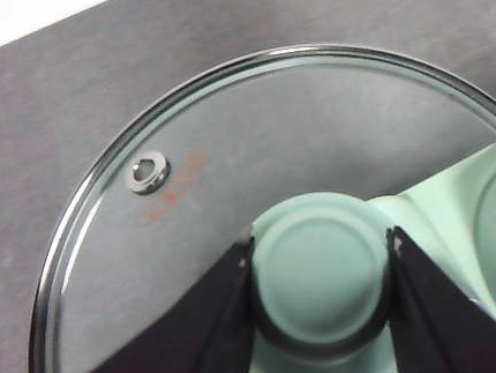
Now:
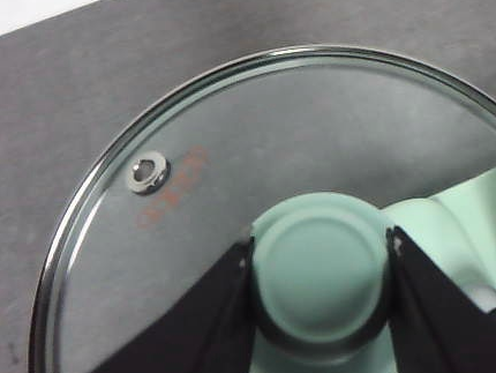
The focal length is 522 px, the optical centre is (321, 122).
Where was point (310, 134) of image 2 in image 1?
[279, 138]
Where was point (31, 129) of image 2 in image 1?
[1, 154]
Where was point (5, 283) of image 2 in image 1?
out of view
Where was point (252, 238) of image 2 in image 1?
on the gripper
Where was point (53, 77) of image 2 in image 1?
[20, 101]
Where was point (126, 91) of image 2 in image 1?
[93, 109]
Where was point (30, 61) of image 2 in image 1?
out of view
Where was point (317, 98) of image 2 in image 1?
[282, 103]
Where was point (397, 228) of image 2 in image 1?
on the gripper
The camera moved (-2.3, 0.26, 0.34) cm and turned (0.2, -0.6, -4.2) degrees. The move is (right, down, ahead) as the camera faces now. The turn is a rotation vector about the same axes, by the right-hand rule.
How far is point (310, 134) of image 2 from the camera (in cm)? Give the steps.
In image 1: (279, 138)
Lens distortion: small
Corrected for the turn = (279, 138) rotated by (-0.2, 0.6, 4.2) degrees = (283, 137)
Shift in x = 283 − 310 = -27 px
Pixels from centre = 283 − 321 = -38 px
Depth = (focal length × move right − pixels from centre × move ahead) ÷ shift = (522 × (-2.3) − (-38) × 0.34) ÷ (-27) = (-1200.6 − (-12.92)) ÷ (-27) = -1187.68 ÷ (-27) = 44.0 cm
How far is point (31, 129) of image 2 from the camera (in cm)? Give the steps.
In image 1: (1, 154)
Lens distortion: small
Corrected for the turn = (1, 154) rotated by (-0.2, 0.6, 4.2) degrees = (7, 132)
Shift in x = 7 − 31 = -24 px
Pixels from centre = 7 − 321 = -314 px
Depth = (focal length × move right − pixels from centre × move ahead) ÷ shift = (522 × (-2.3) − (-314) × 0.34) ÷ (-24) = (-1200.6 − (-106.76)) ÷ (-24) = -1093.84 ÷ (-24) = 45.6 cm
